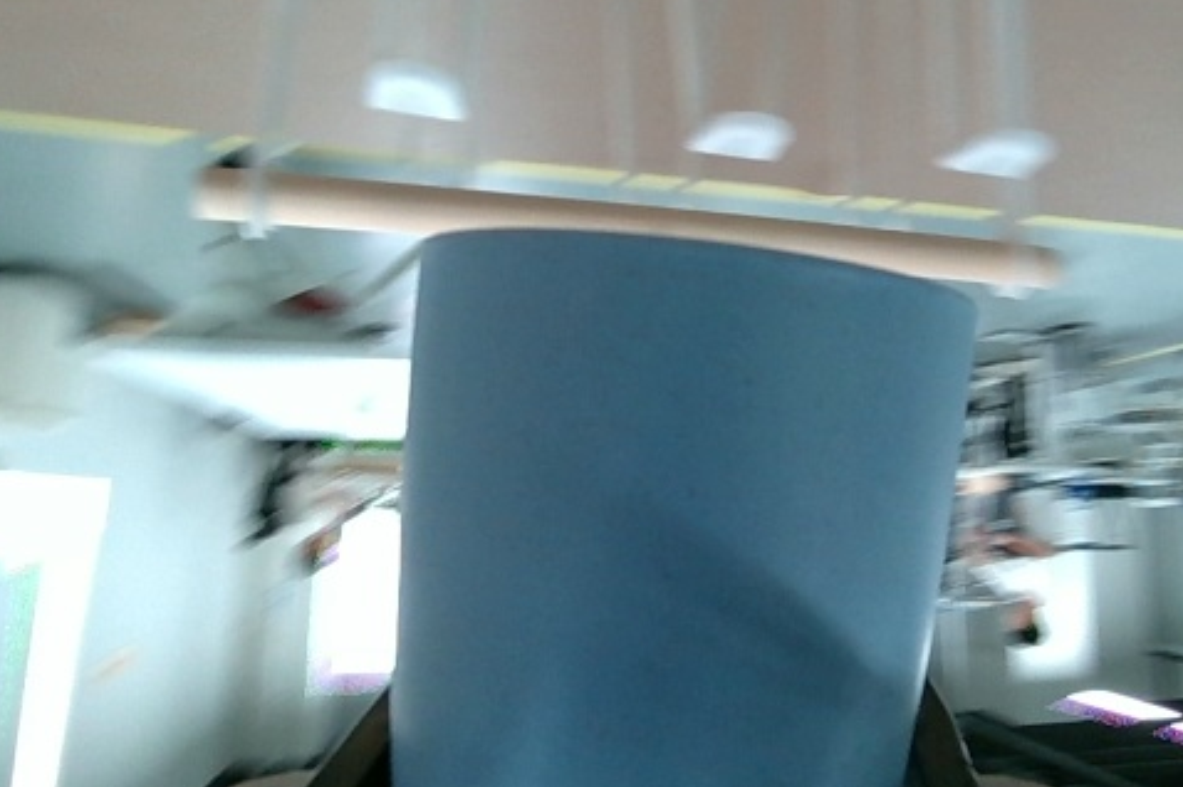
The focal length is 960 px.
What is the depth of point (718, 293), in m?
0.096
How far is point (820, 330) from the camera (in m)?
0.099
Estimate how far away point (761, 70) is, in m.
0.539
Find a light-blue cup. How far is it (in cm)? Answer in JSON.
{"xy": [681, 454], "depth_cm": 9.7}
